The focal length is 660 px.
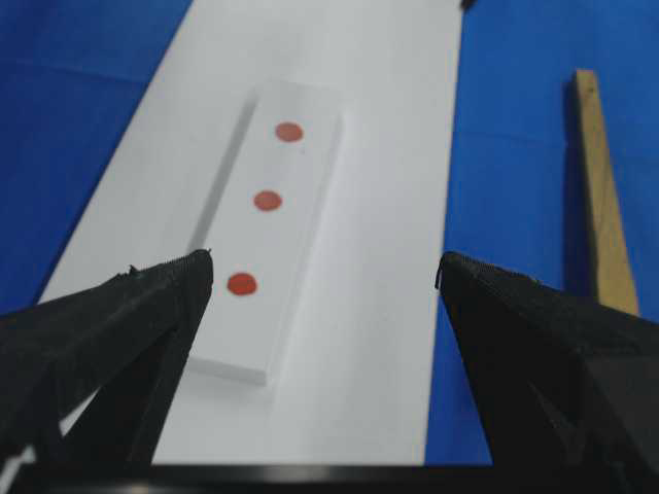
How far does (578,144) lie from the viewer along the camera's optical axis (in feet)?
1.588

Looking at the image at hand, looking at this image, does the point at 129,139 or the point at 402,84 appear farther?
the point at 402,84

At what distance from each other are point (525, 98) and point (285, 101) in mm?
190

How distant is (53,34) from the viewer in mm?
522

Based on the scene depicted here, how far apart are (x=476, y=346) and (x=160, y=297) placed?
0.220 feet

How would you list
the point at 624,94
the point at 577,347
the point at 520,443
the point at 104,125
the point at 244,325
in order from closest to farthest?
the point at 577,347
the point at 520,443
the point at 244,325
the point at 104,125
the point at 624,94

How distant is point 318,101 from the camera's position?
472 mm

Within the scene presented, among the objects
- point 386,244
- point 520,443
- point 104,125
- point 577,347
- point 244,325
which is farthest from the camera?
point 104,125

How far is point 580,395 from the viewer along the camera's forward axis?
3.53 inches

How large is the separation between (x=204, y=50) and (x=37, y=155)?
0.156m

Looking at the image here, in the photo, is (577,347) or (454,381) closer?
(577,347)

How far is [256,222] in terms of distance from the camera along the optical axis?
401 millimetres

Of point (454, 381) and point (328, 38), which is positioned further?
point (328, 38)

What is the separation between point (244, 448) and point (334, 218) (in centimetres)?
16.0

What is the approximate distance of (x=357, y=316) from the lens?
0.386 metres

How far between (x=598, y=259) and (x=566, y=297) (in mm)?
309

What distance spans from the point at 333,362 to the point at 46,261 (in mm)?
184

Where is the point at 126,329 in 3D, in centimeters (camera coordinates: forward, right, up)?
(11.3, -3.3, -1.5)

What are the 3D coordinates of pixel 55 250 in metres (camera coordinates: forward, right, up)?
(0.401, -0.161, -0.004)

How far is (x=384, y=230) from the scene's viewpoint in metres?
0.425

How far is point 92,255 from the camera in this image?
39.9cm

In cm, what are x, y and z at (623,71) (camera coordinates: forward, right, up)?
(53.7, 25.1, 14.2)

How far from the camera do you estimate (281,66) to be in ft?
1.684
